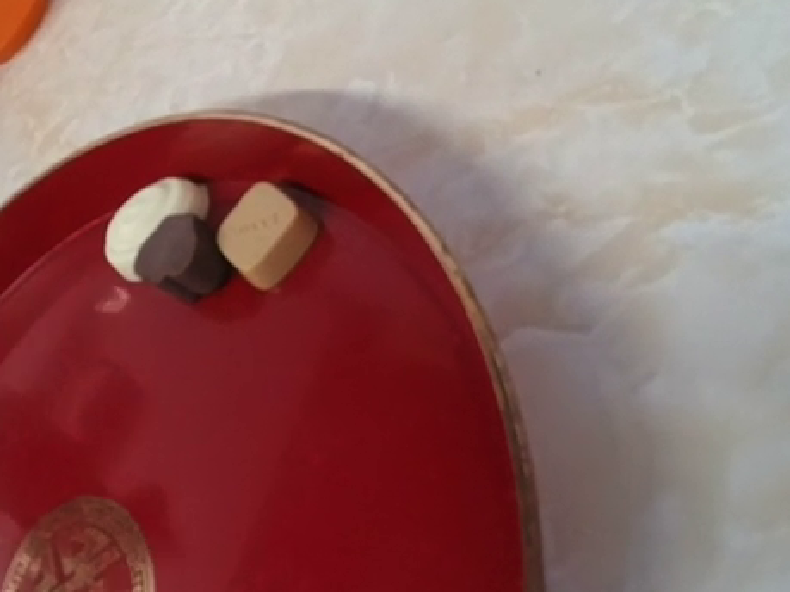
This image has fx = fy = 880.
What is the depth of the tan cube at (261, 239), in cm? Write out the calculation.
Actual size ~ 2.5 cm
Endpoints: (236, 268), (295, 201)
Apparent size = sqrt((295 - 236)**2 + (268 - 201)**2) = 89 px
Depth = focal length * actual size / apparent size = 880 * 2.5 / 89 = 24.7 cm
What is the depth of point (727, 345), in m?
0.17
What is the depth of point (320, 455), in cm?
21.2
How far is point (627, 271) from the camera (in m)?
0.19
